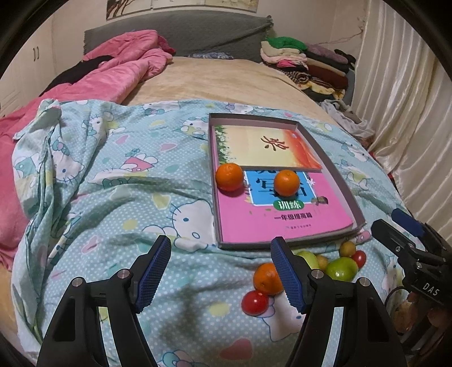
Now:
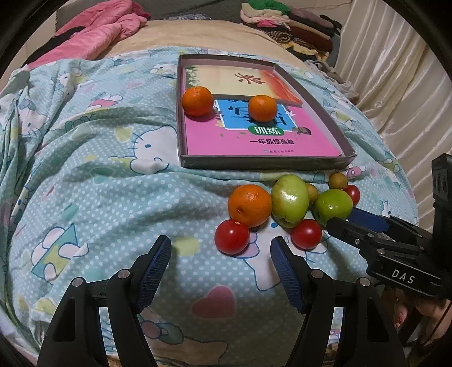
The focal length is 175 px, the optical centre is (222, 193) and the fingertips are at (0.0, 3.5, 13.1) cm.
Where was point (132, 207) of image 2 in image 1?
[177, 278]
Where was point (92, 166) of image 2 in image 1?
[137, 236]
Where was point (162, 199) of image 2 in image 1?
[203, 275]
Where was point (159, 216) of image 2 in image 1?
[201, 289]
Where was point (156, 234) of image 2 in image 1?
[197, 301]
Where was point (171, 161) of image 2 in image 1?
[208, 239]
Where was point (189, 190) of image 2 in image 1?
[224, 270]
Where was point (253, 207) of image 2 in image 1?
[273, 281]
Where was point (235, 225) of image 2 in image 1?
[258, 295]
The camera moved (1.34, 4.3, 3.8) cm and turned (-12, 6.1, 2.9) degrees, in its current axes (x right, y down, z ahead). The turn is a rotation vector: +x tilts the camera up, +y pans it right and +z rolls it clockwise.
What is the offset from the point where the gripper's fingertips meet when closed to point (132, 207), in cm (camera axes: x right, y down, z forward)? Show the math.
Same point in image 1: (177, 278)
Lens distortion: too large to triangulate
Depth by eye ≈ 13.0 cm
Right of the camera ≈ -7.4 cm
Down from the camera ≈ 1.1 cm
From the fingertips = (right, down, depth) − fingertips = (-7.4, 1.1, 13.0) − (0.0, 3.5, 13.1) = (-7.4, -2.4, -0.1) cm
Between the fingers? no
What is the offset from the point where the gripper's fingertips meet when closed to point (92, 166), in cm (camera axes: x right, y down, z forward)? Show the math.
Same point in image 1: (137, 236)
Lens distortion: too large to triangulate
Depth by eye ≈ 13.3 cm
Right of the camera ≈ -12.5 cm
Down from the camera ≈ -2.6 cm
From the fingertips = (right, down, depth) − fingertips = (-12.5, -2.6, 13.3) − (0.0, 3.5, 13.1) = (-12.5, -6.1, 0.2) cm
Between the fingers? no
